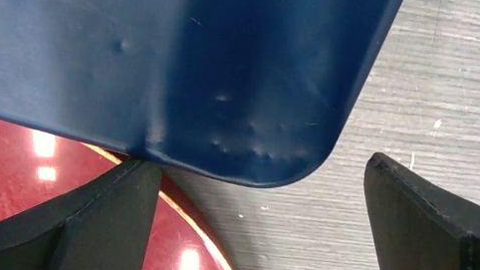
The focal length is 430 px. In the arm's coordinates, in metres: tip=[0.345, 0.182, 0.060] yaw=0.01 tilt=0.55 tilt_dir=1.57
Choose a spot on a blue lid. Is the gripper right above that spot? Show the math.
Blue lid: at (141, 9)
Where the gripper would land: (259, 162)
Gap right in the image ~ -0.029 m
Gap up in the image ~ 0.054 m
Image right, in the arm's axes = (cos(yaw), sin(yaw)) = (cos(0.01), sin(0.01)) = (1.000, 0.010)
Image up, in the arm's axes = (-sin(yaw), cos(yaw)) = (-0.010, 1.000)
Move = gap right * image right + gap up * image up = -0.029 * (1.000, 0.010) + 0.054 * (-0.010, 1.000) = (-0.030, 0.054) m
New position = tip + move = (0.345, 0.182) + (-0.030, 0.054) = (0.315, 0.236) m
Distance to move = sqrt((-0.030)**2 + 0.054**2) = 0.062 m
Lined up (within 0.02 m)? 0.062 >= 0.02, so no
